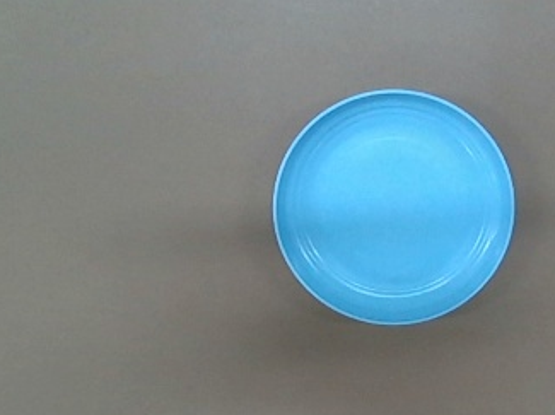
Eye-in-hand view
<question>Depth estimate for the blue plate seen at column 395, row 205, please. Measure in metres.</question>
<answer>Approximately 0.558 m.</answer>
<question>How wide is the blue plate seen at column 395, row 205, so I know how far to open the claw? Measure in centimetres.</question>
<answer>My estimate is 19.8 cm.</answer>
